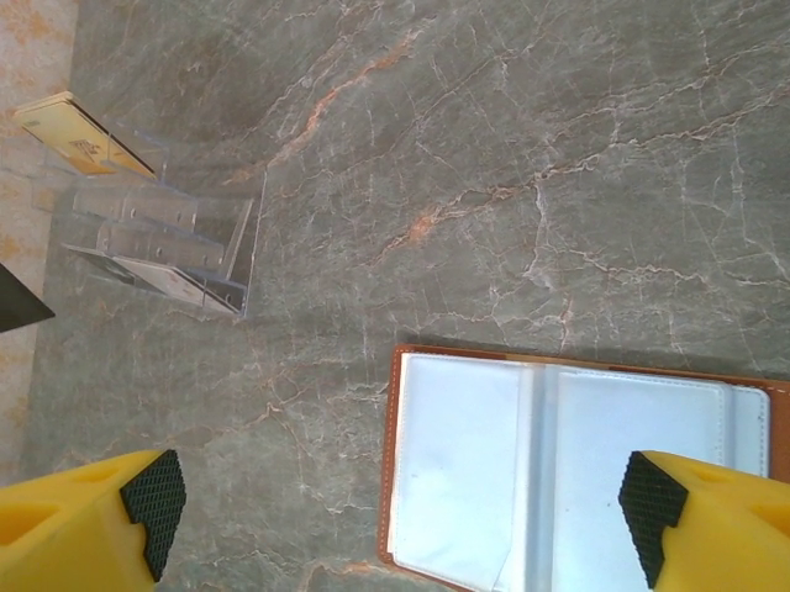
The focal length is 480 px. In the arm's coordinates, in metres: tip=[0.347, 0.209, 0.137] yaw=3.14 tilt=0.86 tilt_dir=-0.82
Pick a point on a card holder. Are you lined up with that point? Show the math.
Card holder: pixel (543, 458)
Going straight down, the gripper lands at: (585, 416)
Offset right in the image ≈ -0.017 m
Offset up in the image ≈ -0.018 m
Image right, in the arm's axes = (cos(yaw), sin(yaw)) = (cos(3.14), sin(3.14)) = (-1.000, 0.002)
Image up, in the arm's axes = (-sin(yaw), cos(yaw)) = (-0.002, -1.000)
Move = offset right * image right + offset up * image up = -0.017 * (-1.000, 0.002) + (-0.018) * (-0.002, -1.000) = (0.017, 0.018) m
Target = tip + move = (0.347, 0.209) + (0.017, 0.018) = (0.364, 0.227) m
Distance to move = sqrt(0.017^2 + 0.018^2) = 0.025 m
Lined up (within 0.02 m)? 0.025 >= 0.02, so no
